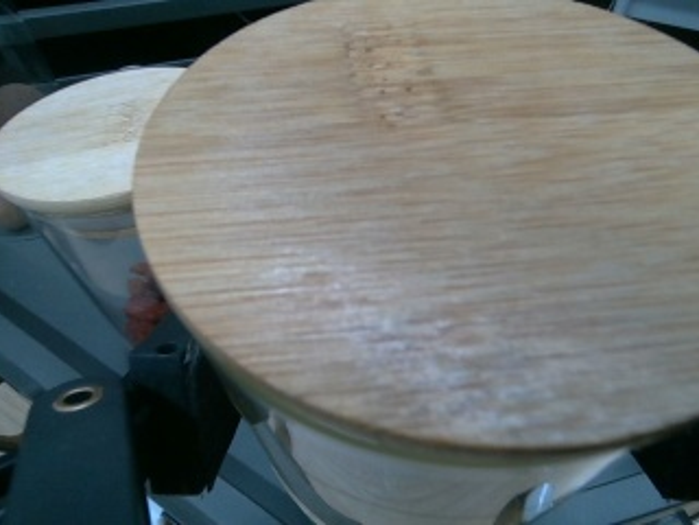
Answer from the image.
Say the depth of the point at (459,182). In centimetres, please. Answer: The point at (459,182) appears at a camera distance of 6.5 centimetres.
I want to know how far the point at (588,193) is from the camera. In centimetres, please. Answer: Along the camera's viewing axis, the point at (588,193) is 6.3 centimetres out.
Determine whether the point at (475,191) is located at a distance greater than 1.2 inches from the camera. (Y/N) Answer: Y.
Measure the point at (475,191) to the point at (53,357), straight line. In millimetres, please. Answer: The point at (53,357) lies at a distance from the point at (475,191) of about 159 millimetres.
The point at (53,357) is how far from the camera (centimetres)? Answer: Looking through the camera, the point at (53,357) is about 16.4 centimetres away.
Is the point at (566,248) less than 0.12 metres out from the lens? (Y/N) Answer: Y.
